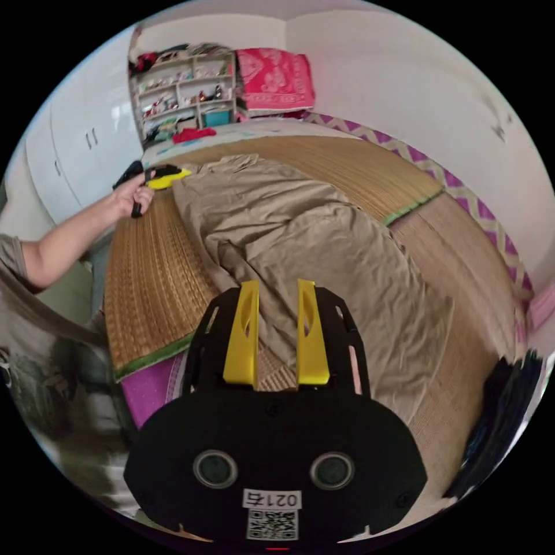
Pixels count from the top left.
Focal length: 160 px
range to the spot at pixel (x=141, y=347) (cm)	25.5
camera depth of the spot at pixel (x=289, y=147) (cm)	92.7
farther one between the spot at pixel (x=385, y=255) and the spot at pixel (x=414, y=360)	spot at pixel (x=385, y=255)
